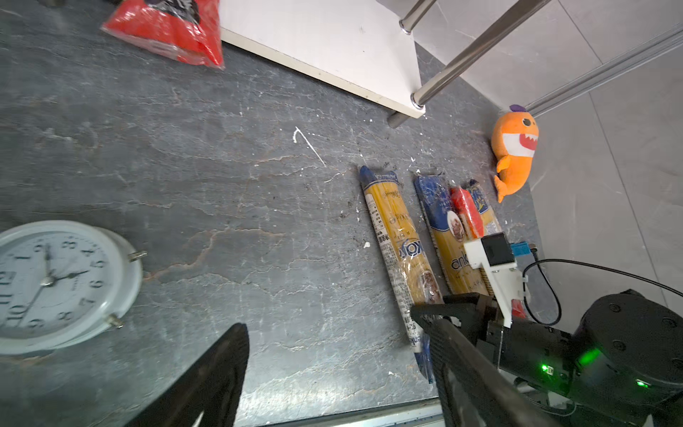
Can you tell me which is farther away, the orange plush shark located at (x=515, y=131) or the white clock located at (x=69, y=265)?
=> The orange plush shark is deeper.
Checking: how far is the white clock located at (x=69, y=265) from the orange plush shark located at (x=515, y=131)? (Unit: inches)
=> Somewhere around 31.1 in.
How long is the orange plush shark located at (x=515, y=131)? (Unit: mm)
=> 238 mm end to end.
